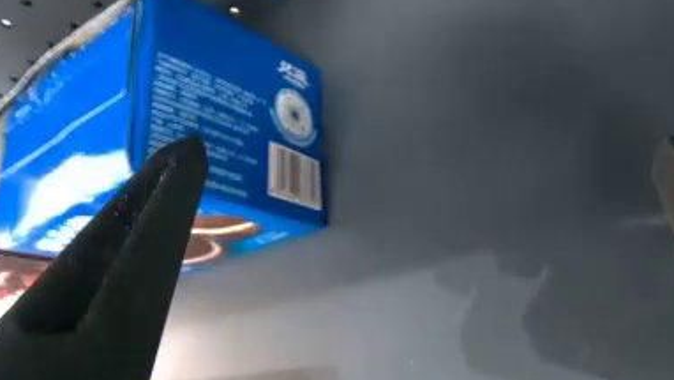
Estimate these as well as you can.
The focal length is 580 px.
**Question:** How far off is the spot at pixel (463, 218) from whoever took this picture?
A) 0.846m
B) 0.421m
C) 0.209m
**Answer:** C

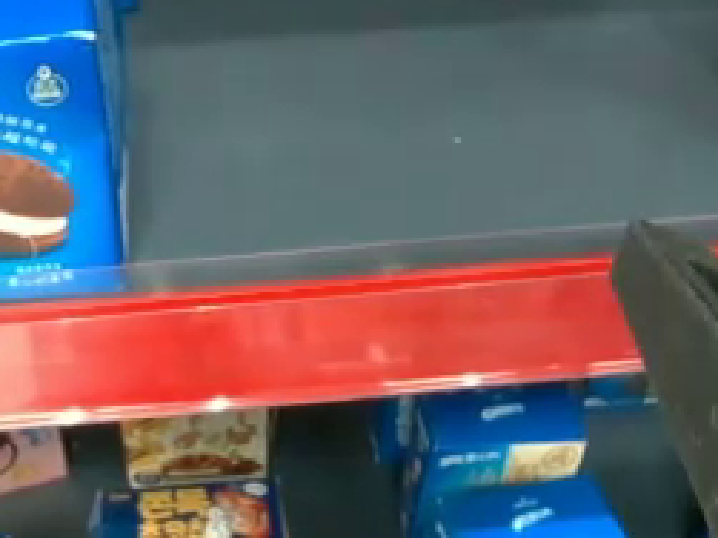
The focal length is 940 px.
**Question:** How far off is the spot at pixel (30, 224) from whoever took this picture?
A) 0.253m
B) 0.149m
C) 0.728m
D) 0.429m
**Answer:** A

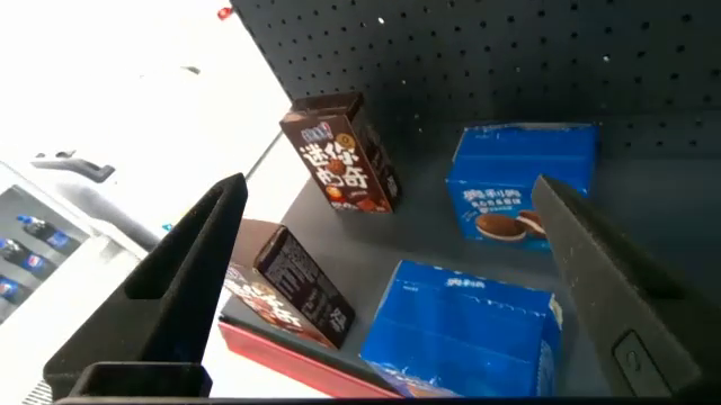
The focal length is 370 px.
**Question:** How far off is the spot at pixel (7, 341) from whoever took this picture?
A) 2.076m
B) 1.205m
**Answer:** B

